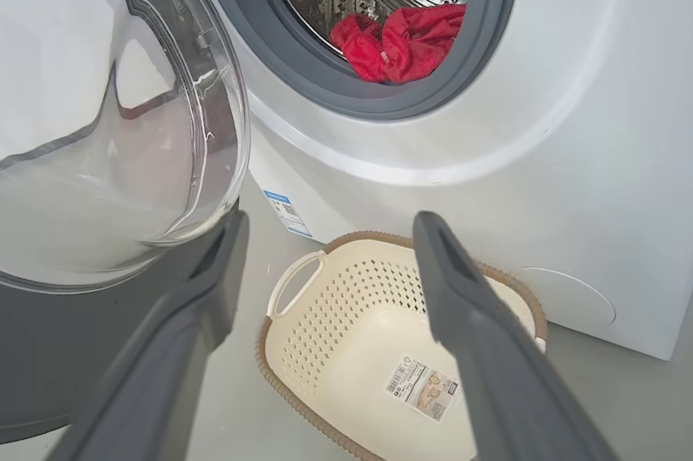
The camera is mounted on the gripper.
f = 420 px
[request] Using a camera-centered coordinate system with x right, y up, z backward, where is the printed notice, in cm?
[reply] (12.9, -25.2, -54.2)
